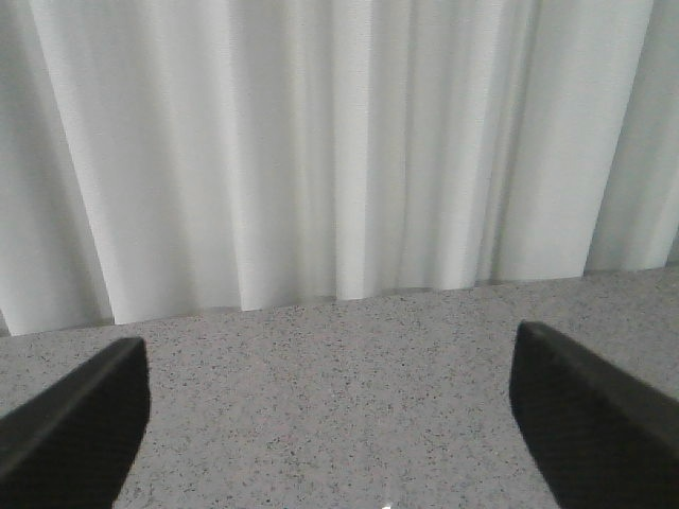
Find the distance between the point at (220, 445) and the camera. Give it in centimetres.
47.5 centimetres
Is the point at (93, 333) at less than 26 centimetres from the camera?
no
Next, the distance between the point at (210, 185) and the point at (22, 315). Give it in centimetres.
26.3 centimetres
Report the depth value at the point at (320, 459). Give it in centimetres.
44.1 centimetres
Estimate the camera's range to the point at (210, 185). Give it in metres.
0.586 metres
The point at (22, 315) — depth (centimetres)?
60.5 centimetres
